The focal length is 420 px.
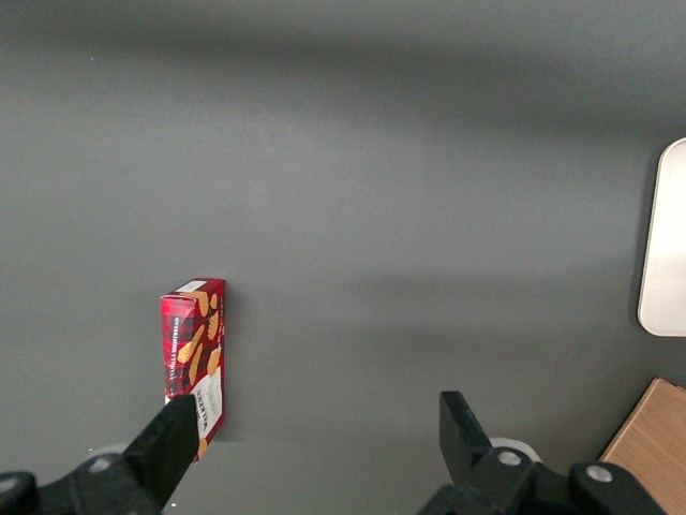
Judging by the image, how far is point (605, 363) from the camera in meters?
0.56

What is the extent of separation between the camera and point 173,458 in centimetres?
12.1

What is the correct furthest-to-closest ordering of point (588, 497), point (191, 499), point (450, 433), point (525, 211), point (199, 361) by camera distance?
point (191, 499) → point (525, 211) → point (199, 361) → point (450, 433) → point (588, 497)

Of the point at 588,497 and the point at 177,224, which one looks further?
the point at 177,224

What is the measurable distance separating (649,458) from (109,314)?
0.71m

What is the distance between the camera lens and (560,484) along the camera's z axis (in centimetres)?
9.8

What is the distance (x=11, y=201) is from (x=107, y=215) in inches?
4.71

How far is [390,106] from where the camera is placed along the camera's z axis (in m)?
0.51

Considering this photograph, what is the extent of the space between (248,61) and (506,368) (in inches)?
20.26

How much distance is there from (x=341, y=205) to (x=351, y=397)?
0.26 m

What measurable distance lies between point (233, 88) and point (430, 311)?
1.225 feet

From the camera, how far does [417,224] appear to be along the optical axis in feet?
1.74

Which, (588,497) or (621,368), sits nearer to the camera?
(588,497)

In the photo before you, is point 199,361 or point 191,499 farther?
point 191,499

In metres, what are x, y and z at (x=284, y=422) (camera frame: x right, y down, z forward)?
(-0.084, 0.217, 0.565)

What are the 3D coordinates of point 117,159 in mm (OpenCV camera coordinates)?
(-284, -129, 513)

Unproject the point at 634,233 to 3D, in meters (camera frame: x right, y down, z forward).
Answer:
(0.378, -0.039, 0.543)

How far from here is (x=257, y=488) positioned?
577 millimetres

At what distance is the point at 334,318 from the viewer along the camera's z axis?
545 millimetres

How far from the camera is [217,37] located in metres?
0.49

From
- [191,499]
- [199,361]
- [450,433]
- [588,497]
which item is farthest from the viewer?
[191,499]

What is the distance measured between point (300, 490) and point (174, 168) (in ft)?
1.52

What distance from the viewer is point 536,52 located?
0.50m
